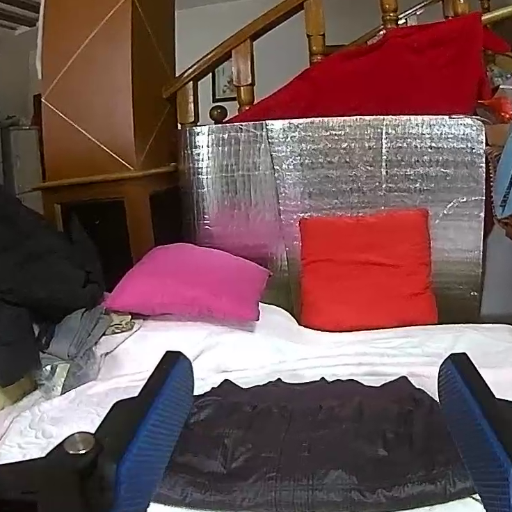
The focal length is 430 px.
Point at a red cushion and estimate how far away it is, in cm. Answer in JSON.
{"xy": [362, 270], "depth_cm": 122.2}
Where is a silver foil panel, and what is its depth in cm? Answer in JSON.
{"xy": [373, 169], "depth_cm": 130.1}
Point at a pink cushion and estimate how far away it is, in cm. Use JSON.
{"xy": [186, 284], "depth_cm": 99.0}
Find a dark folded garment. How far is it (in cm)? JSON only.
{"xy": [314, 440], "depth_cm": 57.9}
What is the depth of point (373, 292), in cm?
118.0
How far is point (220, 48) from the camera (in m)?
1.304
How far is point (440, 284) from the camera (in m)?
1.347
